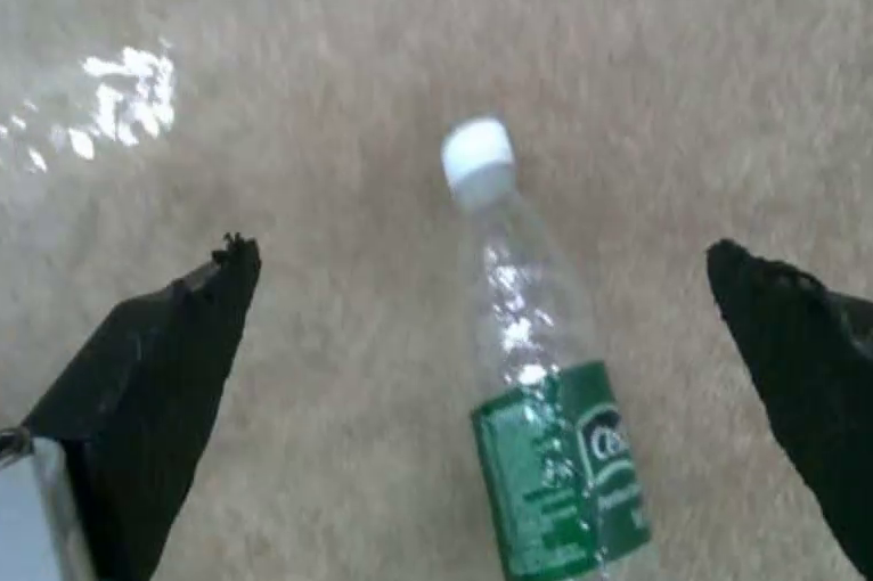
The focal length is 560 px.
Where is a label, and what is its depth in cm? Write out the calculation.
Location: (560, 474)
Edges: (489, 495), (630, 456)
Size in pixels = √((630 - 489)² + (495 - 456)²) = 146 px
Physical size ≈ 5.6 cm
Depth = focal length × physical size / size in pixels = 560 × 5.6 / 146 = 21.5 cm
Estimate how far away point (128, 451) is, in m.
0.08
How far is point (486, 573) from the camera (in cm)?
25.9
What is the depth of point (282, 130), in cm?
30.0
